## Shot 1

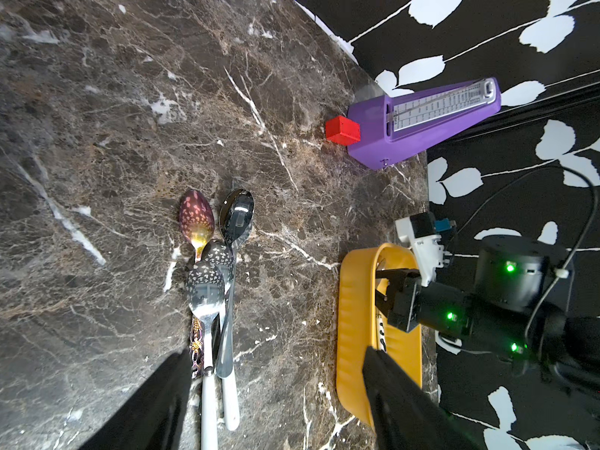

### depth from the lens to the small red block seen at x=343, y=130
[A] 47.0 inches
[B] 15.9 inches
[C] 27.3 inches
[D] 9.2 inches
B

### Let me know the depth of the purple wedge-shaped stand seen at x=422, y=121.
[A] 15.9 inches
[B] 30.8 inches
A

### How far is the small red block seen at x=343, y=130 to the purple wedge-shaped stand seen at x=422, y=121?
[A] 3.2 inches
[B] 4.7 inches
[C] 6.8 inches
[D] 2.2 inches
B

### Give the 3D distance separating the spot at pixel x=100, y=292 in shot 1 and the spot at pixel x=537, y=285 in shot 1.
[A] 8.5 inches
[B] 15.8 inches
B

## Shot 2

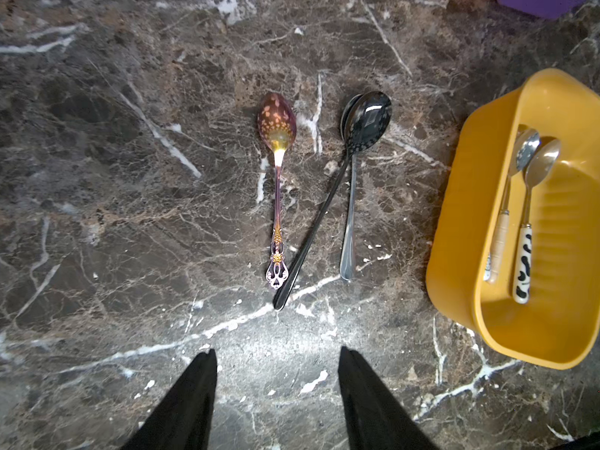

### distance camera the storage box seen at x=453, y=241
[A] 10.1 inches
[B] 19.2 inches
A

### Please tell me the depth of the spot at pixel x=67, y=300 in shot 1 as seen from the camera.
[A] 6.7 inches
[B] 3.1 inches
A

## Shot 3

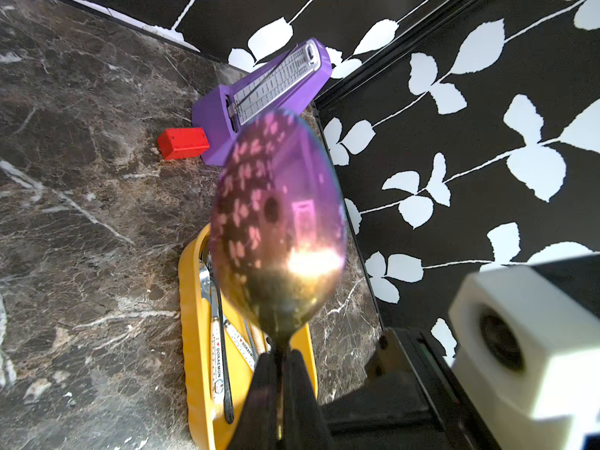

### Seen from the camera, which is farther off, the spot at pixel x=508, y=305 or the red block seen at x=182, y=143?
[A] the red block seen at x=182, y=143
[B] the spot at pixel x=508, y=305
A

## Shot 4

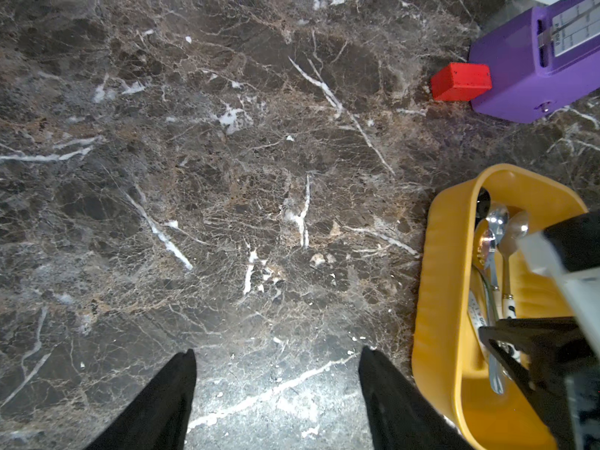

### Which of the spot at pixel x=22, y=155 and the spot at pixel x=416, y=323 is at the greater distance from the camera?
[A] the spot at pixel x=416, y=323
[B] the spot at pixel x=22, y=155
A

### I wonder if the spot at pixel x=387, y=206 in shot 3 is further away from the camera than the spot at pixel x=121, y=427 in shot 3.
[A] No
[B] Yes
B

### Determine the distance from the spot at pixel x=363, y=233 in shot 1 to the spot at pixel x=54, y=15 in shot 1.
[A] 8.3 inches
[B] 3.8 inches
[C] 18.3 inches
C

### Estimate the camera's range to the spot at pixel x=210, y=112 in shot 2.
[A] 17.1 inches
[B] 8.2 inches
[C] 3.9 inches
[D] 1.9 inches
B

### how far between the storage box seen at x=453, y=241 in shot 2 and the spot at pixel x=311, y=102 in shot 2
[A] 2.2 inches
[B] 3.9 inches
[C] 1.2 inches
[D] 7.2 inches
D

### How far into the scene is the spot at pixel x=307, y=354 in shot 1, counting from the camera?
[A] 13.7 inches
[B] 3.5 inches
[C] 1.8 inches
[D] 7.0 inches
A

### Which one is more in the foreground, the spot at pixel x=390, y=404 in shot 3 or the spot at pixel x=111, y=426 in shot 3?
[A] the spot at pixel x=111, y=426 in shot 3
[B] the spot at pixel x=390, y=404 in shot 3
B

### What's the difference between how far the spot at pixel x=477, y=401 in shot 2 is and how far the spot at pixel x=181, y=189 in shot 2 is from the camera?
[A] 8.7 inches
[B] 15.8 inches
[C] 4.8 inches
C

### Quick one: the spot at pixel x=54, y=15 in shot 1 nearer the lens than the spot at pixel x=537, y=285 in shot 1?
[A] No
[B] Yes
B

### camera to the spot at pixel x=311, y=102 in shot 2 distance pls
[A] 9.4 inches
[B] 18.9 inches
A

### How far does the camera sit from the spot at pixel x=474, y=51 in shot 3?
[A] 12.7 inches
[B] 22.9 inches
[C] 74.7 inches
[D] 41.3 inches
B

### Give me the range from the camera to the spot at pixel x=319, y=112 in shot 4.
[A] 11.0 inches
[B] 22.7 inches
A

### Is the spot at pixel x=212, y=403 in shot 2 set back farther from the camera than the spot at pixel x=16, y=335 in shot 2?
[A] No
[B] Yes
A

